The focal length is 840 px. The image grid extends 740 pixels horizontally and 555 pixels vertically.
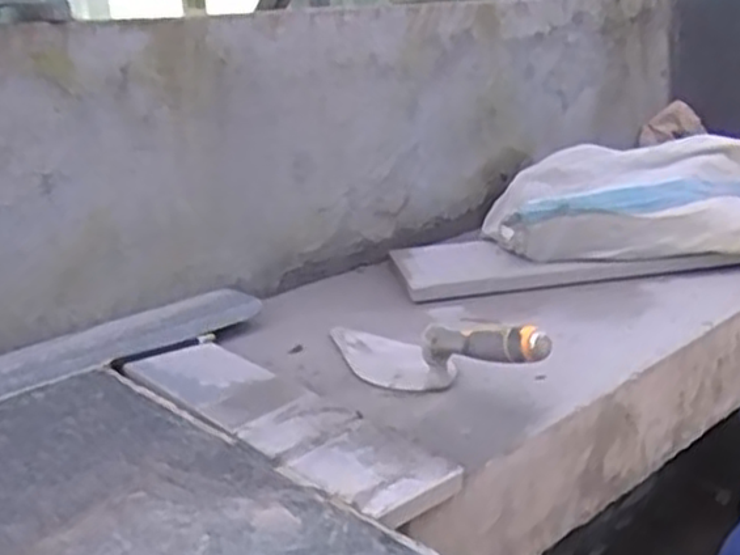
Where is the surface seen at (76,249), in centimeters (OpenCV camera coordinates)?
(-31.4, -3.0, 90.7)

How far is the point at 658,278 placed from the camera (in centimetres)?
104.6

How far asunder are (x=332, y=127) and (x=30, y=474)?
0.614m

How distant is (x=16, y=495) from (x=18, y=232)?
332 millimetres

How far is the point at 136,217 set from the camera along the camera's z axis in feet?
3.104

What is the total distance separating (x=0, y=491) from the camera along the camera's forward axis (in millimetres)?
632

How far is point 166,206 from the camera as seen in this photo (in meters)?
0.965

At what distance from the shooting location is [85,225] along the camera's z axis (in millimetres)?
911

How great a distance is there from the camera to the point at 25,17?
882 mm

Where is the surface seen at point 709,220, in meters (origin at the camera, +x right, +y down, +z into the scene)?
(0.426, -0.072, 1.044)

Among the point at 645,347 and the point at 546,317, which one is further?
the point at 546,317

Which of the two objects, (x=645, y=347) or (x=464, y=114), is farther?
(x=464, y=114)

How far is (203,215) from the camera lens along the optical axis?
39.24 inches

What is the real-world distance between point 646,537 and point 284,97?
114.3 cm

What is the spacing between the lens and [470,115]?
130.6 centimetres

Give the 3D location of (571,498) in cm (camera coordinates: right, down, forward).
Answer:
(18.8, 20.6, 77.8)

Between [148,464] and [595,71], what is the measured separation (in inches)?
45.28

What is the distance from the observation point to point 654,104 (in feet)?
5.431

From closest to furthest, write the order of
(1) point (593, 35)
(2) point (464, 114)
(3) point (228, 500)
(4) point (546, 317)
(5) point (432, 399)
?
(3) point (228, 500), (5) point (432, 399), (4) point (546, 317), (2) point (464, 114), (1) point (593, 35)

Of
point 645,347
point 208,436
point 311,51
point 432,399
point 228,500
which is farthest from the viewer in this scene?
point 311,51

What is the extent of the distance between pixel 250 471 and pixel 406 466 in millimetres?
120

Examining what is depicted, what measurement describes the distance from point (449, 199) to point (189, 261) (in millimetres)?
458

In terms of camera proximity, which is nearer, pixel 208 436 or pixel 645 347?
pixel 208 436
